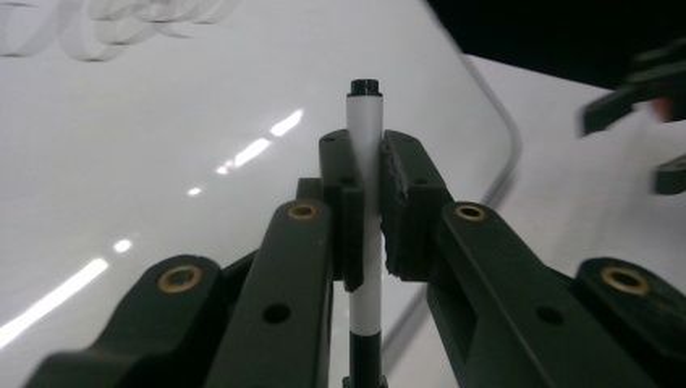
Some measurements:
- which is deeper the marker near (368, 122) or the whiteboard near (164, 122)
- The whiteboard.
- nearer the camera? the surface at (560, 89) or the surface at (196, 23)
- The surface at (196, 23).
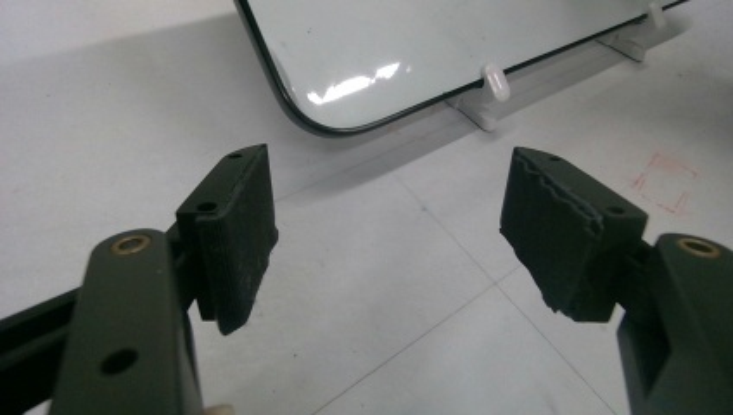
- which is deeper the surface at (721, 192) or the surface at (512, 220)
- The surface at (721, 192).
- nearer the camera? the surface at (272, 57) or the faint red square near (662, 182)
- The surface at (272, 57).
